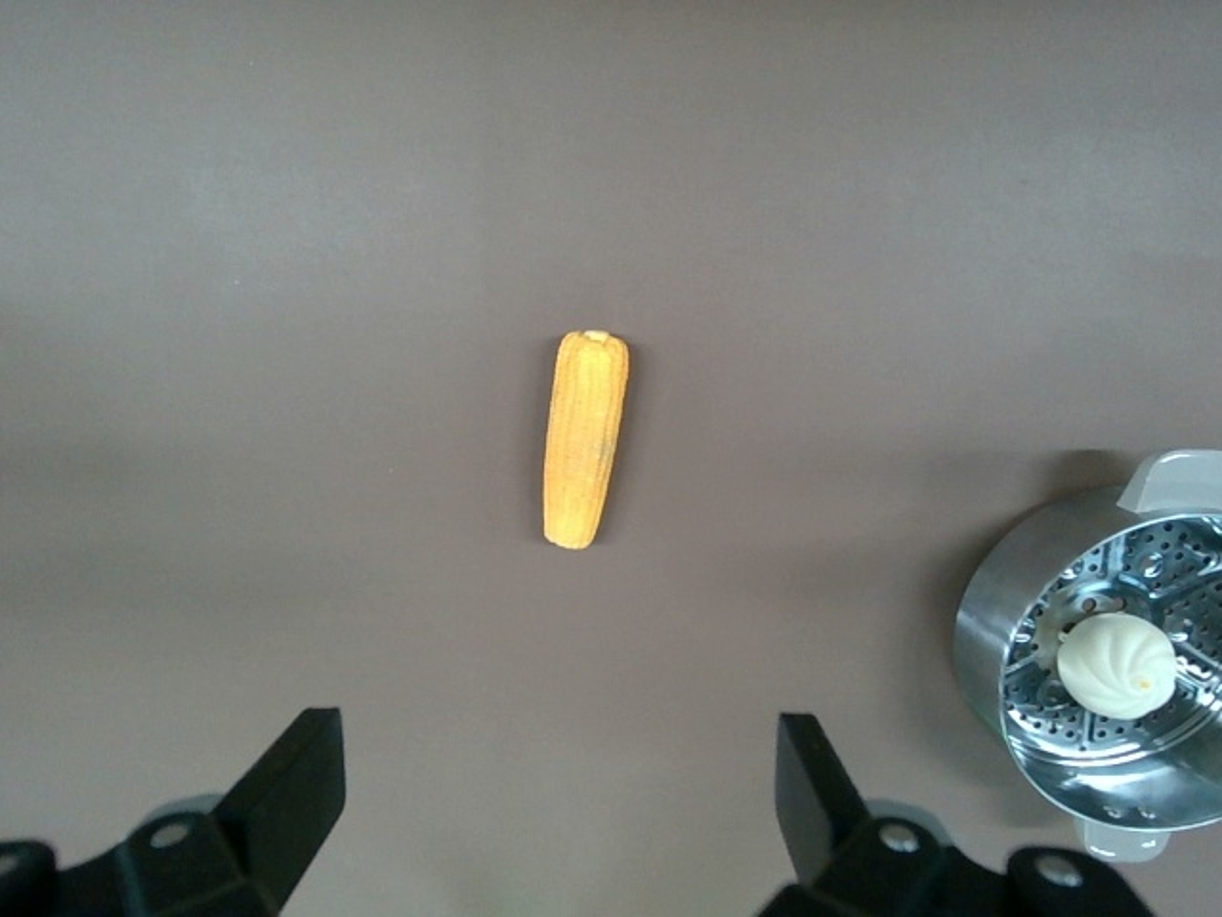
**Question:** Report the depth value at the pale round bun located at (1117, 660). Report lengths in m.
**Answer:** Somewhere near 0.540 m.

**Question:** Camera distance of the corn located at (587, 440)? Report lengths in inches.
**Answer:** I'd estimate 19.9 in.

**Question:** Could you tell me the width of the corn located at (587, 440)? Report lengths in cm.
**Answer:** The corn located at (587, 440): about 4.9 cm.

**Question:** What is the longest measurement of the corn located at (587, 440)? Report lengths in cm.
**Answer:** I make the corn located at (587, 440) about 15.8 cm.

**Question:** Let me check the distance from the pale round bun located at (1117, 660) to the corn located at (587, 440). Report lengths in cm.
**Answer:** roughly 42.4 cm

